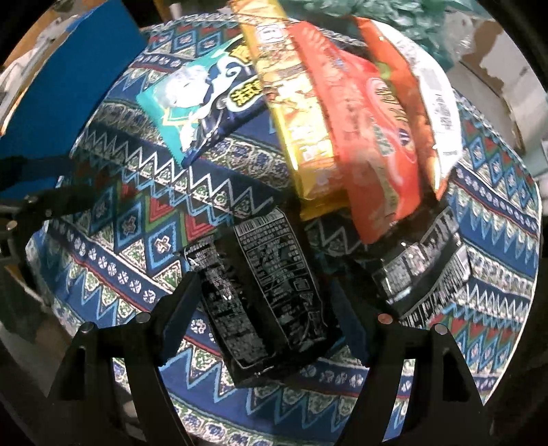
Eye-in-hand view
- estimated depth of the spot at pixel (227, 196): 139 mm.
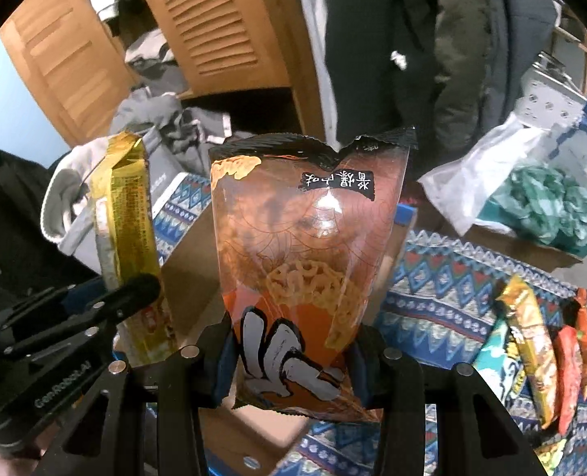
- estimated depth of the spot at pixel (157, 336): 143 mm.
